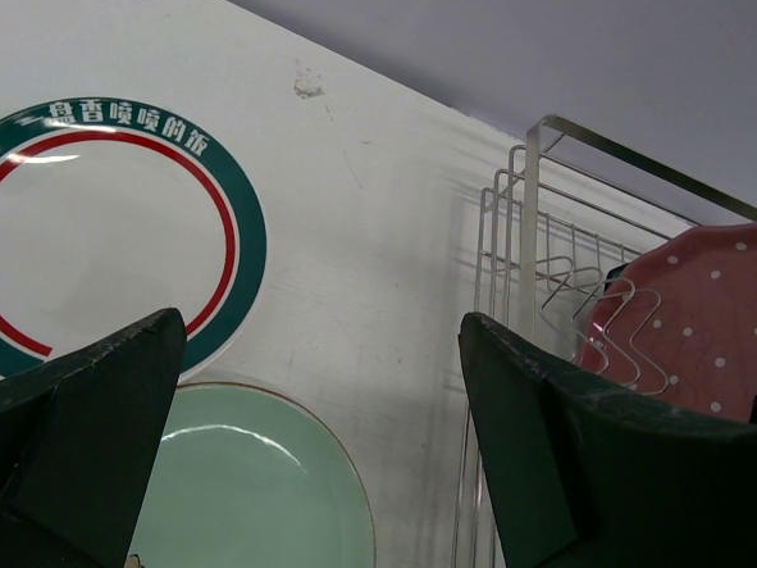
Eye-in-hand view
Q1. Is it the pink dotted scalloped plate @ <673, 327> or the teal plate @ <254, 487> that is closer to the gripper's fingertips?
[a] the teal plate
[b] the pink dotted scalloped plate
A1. a

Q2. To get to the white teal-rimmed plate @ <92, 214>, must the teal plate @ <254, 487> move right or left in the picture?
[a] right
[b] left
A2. b

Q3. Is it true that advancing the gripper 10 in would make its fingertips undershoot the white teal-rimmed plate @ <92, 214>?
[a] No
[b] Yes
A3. a

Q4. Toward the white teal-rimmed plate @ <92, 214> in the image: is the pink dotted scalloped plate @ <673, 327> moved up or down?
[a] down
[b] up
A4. b

